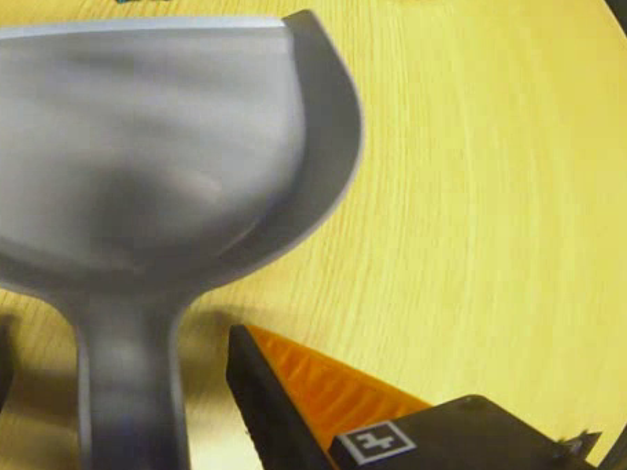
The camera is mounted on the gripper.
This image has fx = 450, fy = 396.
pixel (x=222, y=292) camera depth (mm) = 189
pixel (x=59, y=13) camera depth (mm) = 188
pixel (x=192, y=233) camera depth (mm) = 182
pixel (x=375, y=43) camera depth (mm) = 265
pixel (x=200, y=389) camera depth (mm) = 175
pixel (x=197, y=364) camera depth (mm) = 177
